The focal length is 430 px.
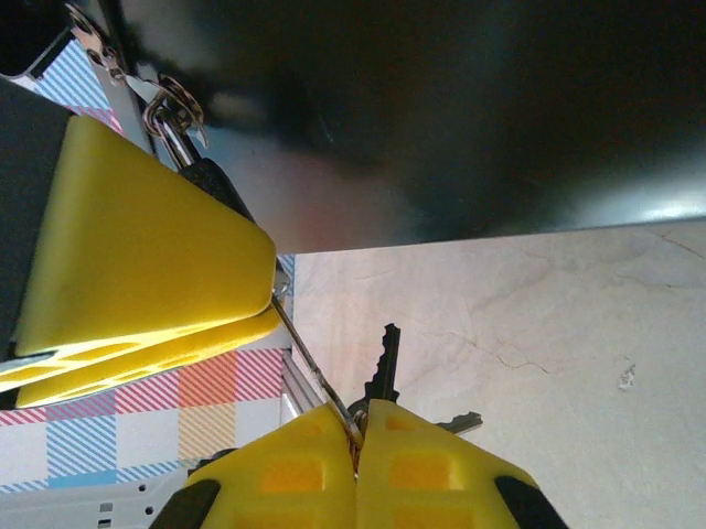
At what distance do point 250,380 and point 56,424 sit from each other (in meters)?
0.276

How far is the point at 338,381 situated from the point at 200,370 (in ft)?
1.018

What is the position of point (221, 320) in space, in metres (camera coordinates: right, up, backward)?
(-0.021, -0.009, -0.073)

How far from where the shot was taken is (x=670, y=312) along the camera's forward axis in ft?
0.467

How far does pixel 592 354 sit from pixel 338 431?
135mm

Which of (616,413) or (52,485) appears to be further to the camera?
(52,485)

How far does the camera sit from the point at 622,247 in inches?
6.24

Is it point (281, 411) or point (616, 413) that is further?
point (281, 411)

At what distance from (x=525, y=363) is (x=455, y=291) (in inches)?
2.57

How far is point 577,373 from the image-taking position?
0.177 metres

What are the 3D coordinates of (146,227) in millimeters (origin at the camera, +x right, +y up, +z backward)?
(-30, 6, -64)

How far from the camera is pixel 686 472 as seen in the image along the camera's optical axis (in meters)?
0.138

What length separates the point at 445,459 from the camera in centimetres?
7.0

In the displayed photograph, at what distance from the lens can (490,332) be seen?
22.8 cm

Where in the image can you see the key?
(384, 369)

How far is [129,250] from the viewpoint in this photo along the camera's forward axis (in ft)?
0.201

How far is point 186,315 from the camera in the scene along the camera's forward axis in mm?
67

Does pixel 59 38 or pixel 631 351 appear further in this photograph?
pixel 631 351
